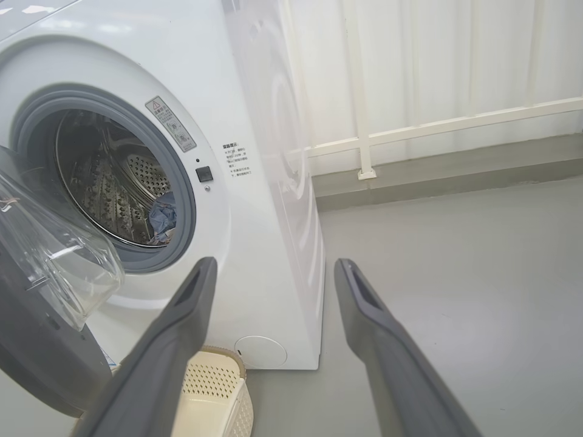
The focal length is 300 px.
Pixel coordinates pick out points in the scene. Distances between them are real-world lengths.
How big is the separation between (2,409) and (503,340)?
44.79 inches

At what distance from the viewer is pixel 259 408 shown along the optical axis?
0.544m

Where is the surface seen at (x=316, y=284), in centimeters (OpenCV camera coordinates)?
(5.0, 14.4, 64.9)

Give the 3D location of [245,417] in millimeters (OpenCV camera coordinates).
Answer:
(-76, 322, 471)

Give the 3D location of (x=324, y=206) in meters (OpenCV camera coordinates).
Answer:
(0.118, -0.044, 1.125)

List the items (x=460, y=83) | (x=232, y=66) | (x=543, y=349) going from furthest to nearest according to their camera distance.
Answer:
1. (x=460, y=83)
2. (x=543, y=349)
3. (x=232, y=66)

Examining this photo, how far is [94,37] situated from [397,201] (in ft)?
3.294

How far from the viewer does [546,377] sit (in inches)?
19.70

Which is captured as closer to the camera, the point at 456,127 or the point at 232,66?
the point at 232,66

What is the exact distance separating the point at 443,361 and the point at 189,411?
0.490 metres

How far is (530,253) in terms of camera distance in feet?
2.511

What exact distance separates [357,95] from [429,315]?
0.732 meters

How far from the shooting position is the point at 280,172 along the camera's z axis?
0.461m

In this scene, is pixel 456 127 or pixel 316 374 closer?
pixel 316 374

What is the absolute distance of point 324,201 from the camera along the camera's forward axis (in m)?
1.118

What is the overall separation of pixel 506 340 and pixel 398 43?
88.7 centimetres

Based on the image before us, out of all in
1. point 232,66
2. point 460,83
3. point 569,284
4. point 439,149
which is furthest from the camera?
point 439,149

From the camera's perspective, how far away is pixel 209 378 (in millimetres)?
535

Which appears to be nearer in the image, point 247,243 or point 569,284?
point 247,243

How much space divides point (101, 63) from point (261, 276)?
369mm

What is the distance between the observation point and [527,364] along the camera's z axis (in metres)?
0.526

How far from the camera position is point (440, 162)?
1142 mm

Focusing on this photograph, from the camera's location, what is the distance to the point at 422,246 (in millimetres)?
884
